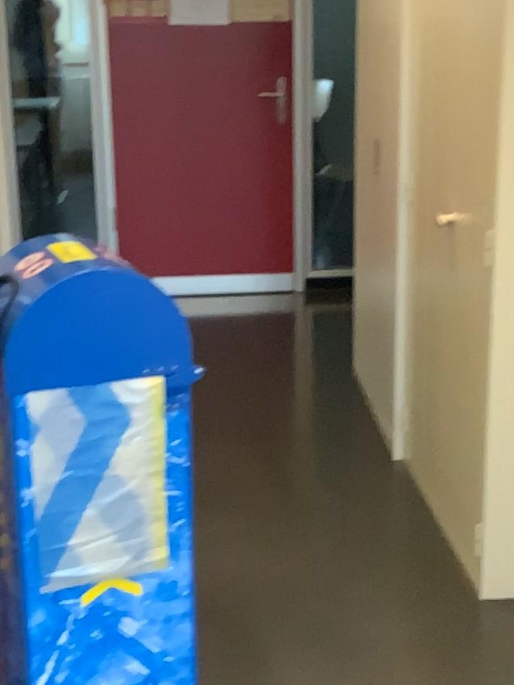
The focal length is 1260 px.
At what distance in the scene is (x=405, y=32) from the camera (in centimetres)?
391

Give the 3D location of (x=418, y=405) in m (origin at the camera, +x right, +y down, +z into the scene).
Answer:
(0.49, 0.19, 3.87)

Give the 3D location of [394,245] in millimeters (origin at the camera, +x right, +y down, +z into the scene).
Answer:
(463, -326, 4235)

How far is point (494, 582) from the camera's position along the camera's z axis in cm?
337

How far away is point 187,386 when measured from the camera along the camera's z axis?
3.54 m

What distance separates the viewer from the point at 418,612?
333 centimetres

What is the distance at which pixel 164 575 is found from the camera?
2640 mm

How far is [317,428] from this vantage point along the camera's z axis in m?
4.68

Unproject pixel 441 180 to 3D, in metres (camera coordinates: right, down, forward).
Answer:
(0.53, -0.46, 3.59)

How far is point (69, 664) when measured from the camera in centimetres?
263

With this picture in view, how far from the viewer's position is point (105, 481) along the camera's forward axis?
2.53 m

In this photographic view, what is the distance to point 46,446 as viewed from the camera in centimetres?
247
